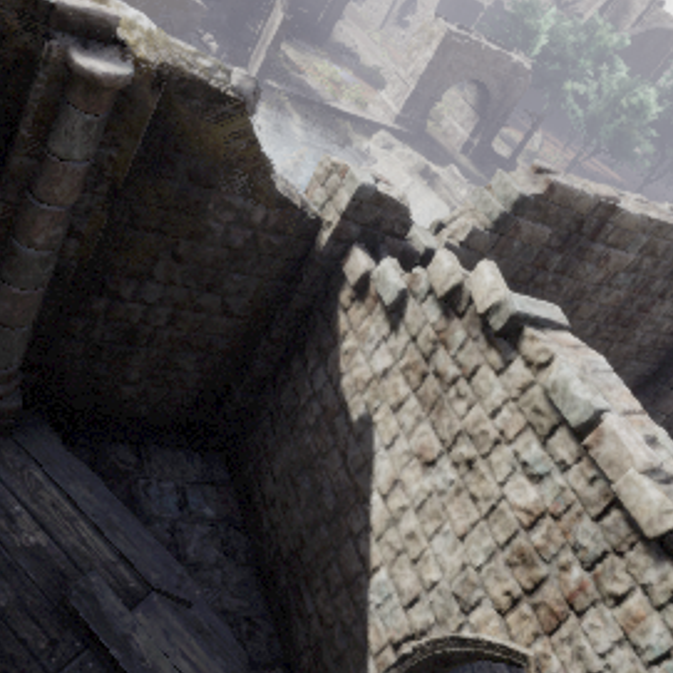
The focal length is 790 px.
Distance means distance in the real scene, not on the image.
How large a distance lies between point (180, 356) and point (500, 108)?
42.0m

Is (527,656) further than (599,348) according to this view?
No

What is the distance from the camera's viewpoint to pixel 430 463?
10.1 m

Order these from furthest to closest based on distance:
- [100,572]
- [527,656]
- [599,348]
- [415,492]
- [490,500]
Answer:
[599,348], [100,572], [415,492], [490,500], [527,656]

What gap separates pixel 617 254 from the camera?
15024 millimetres

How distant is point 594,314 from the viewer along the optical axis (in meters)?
16.2

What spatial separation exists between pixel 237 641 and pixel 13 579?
3.45 m

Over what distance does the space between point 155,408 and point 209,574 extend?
3.00 m

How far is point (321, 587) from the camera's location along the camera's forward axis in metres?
11.4

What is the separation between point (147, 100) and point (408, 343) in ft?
15.0

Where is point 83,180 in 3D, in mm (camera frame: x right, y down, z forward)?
(-3195, -1964, 9731)

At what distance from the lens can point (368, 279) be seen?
11720 mm

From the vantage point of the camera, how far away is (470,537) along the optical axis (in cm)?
937

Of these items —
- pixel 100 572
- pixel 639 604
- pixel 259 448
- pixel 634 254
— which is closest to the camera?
pixel 639 604

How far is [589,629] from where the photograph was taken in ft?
26.0

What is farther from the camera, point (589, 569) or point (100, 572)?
point (100, 572)

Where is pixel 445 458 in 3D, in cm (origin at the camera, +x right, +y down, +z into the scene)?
(131, 149, 990)

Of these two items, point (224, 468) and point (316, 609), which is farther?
point (224, 468)

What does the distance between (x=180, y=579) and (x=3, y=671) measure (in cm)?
304

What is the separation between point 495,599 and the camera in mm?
8934

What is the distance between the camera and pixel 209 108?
10.3 metres

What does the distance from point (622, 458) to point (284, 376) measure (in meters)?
6.51

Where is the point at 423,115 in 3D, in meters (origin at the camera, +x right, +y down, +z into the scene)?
(5.09, -13.42, 48.83)
